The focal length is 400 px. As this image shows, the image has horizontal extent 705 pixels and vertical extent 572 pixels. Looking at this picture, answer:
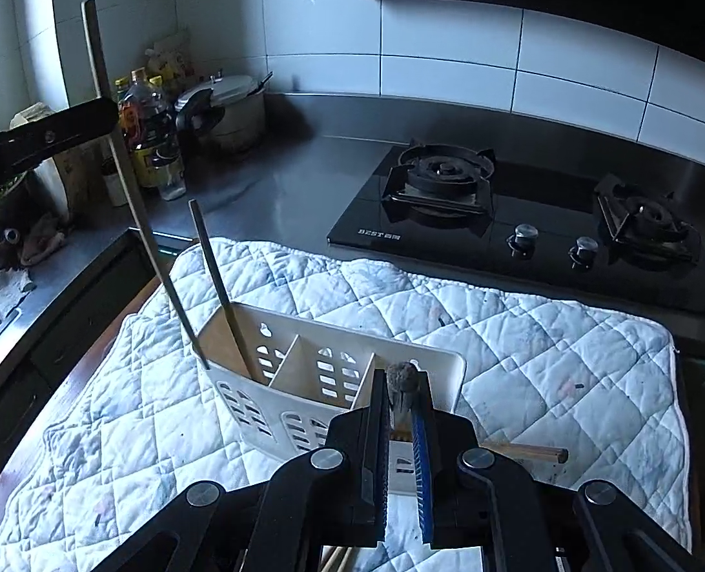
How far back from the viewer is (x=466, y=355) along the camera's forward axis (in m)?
0.43

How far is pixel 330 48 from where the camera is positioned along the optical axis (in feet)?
2.90

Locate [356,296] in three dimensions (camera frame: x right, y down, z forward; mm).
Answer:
(5, 14, 517)

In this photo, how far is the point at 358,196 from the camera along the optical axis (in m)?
0.76

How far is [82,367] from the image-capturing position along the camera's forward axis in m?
0.46

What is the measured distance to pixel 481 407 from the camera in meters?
0.38

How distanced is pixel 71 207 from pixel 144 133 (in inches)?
9.17

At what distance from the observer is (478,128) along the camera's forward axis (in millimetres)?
865

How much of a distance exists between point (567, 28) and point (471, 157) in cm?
39.3

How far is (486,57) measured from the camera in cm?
76.6

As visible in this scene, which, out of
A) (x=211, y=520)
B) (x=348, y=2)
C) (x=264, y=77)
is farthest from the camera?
(x=264, y=77)

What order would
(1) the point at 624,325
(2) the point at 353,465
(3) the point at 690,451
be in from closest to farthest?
(2) the point at 353,465
(3) the point at 690,451
(1) the point at 624,325

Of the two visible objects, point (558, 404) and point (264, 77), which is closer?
point (558, 404)

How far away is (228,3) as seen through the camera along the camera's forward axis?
0.87 meters

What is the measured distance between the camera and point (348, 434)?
9.4cm

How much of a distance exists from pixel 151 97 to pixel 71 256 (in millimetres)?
388

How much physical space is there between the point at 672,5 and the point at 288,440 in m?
0.99

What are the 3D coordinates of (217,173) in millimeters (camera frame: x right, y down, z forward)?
(-324, -264, 883)

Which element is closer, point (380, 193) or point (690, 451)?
point (690, 451)

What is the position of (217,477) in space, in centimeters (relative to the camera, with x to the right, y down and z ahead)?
(-13.4, 18.4, 33.9)

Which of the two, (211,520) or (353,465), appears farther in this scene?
(353,465)

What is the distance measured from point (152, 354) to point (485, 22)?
35.66 inches

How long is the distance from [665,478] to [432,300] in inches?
14.18
